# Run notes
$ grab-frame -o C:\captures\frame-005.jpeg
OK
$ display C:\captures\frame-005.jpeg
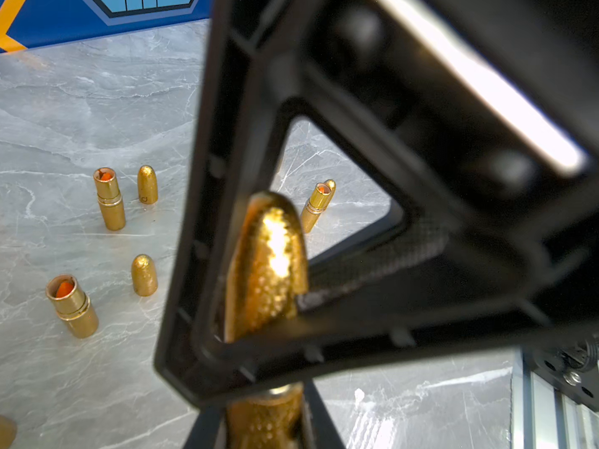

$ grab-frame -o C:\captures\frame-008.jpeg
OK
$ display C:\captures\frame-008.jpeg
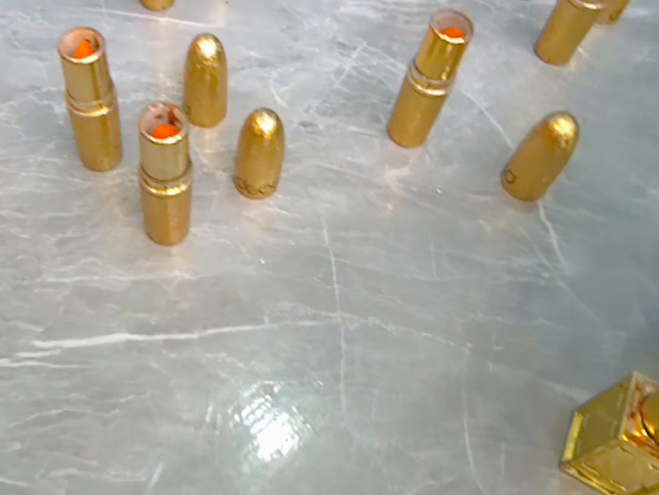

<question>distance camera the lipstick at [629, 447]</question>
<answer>21.3 centimeters</answer>
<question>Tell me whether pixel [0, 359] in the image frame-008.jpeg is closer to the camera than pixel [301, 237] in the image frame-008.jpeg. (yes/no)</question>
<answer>yes</answer>
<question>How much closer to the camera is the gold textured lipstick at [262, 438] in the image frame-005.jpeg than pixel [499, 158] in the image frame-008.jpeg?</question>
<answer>23.8 centimeters</answer>
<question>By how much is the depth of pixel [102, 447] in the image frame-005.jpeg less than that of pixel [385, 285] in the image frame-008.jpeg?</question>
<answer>9.8 centimeters</answer>
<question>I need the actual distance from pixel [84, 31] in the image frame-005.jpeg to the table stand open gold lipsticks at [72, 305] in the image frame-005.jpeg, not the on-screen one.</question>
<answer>51.9 centimeters</answer>
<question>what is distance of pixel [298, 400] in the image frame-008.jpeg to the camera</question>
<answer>23.4 centimeters</answer>
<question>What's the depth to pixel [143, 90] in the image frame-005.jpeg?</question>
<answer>38.7 centimeters</answer>
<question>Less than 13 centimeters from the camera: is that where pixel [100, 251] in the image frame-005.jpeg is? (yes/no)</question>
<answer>no</answer>
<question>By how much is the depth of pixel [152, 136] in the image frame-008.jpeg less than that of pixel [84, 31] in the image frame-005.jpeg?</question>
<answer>23.9 centimeters</answer>
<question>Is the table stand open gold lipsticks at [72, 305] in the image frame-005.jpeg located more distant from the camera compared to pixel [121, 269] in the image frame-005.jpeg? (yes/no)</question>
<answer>no</answer>
